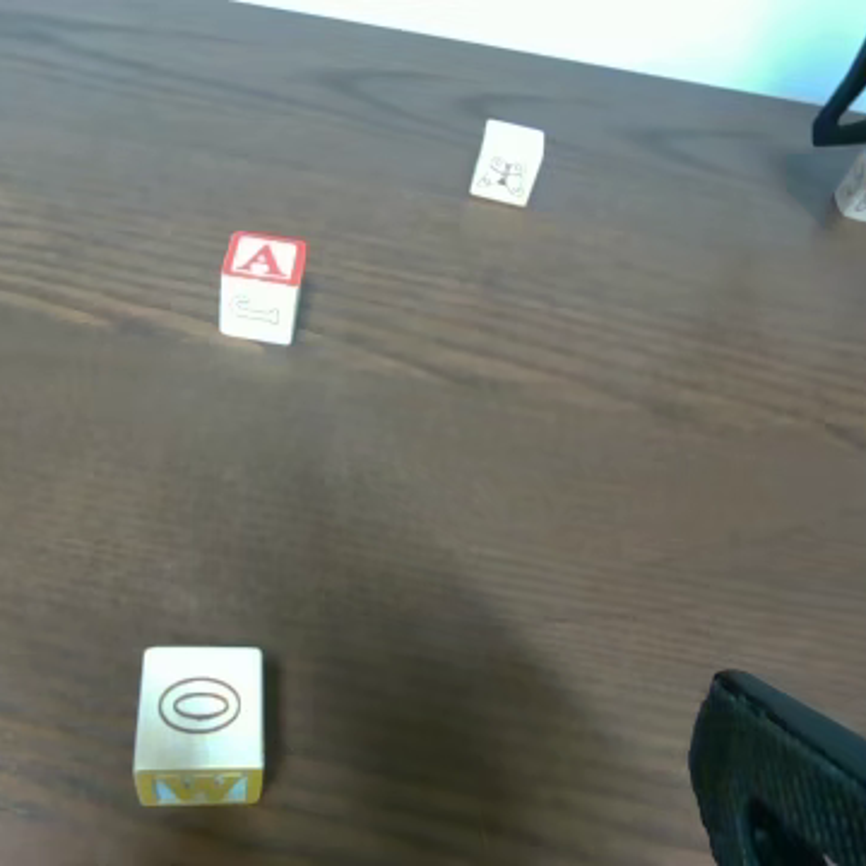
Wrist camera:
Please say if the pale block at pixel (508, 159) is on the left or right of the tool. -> right
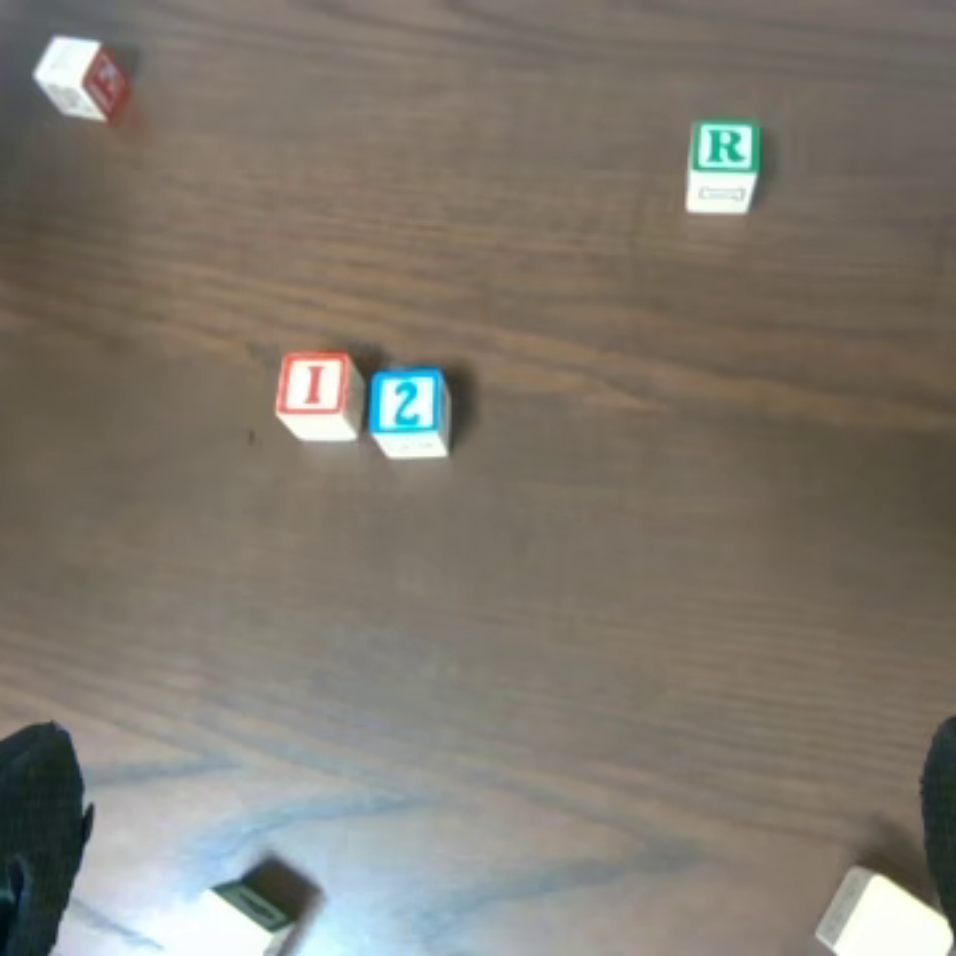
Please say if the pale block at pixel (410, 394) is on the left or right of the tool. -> left
